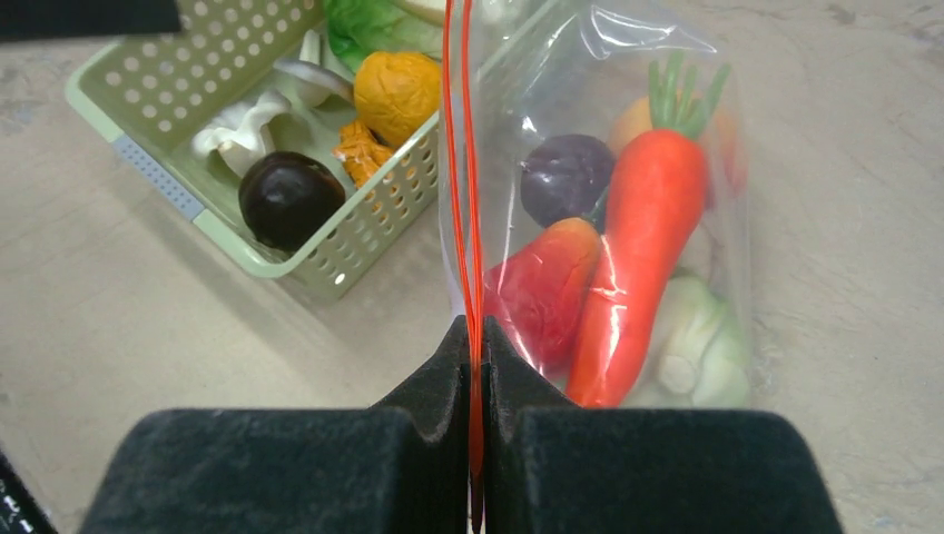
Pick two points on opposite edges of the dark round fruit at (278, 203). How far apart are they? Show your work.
Actual size: about 5.8 cm
Endpoints: (252, 230), (320, 163)
Size in pixels = sqrt((320 - 252)^2 + (230 - 163)^2) = 95 px
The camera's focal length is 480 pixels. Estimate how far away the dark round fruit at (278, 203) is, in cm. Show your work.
Distance = focal length * actual size / size in pixels = 480 * 5.8 / 95 = 29.3 cm
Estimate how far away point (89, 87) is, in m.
0.299
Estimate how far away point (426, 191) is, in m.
0.317
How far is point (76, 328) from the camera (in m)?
0.330
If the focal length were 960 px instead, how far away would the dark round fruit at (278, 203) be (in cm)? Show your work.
Distance = focal length * actual size / size in pixels = 960 * 5.8 / 95 = 58.6 cm
